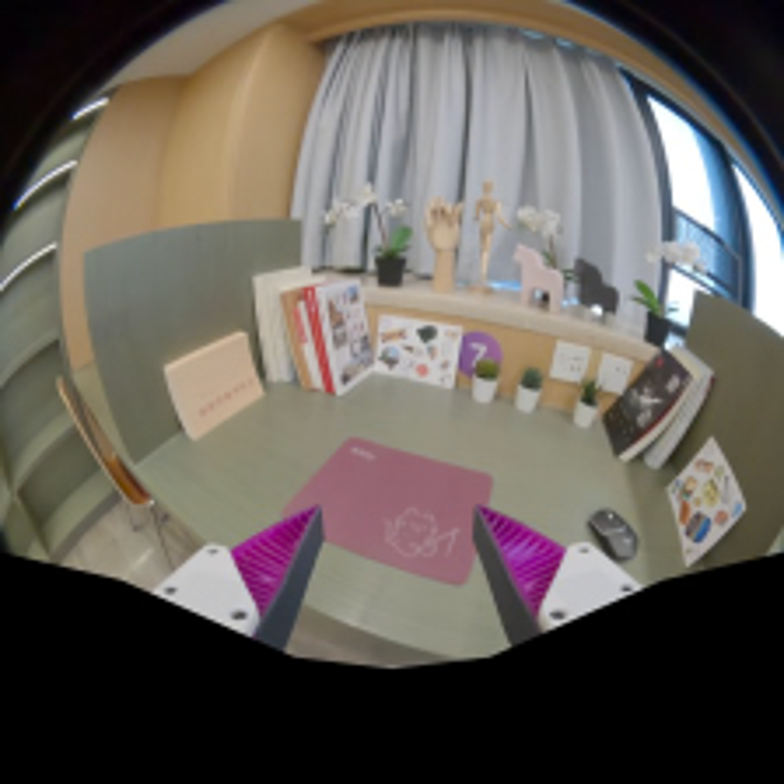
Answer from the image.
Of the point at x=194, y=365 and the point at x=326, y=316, the point at x=194, y=365 is lower.
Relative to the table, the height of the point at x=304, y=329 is 146 millimetres.
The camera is 333 millimetres above the table.
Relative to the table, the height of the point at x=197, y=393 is 74 millimetres.
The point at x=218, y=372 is 92 millimetres above the table.
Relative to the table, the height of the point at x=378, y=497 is 0 millimetres.
